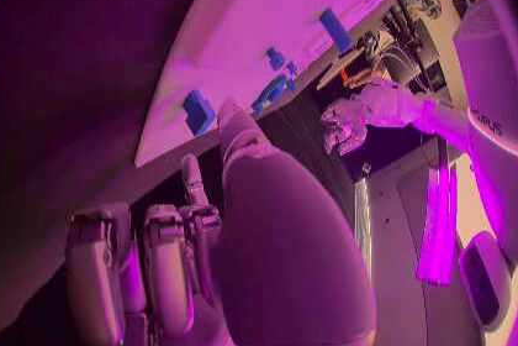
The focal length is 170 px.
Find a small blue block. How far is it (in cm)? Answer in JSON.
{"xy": [200, 115], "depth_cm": 11.9}
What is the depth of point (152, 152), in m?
0.155
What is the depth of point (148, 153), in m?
0.151
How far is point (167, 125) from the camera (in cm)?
13.6
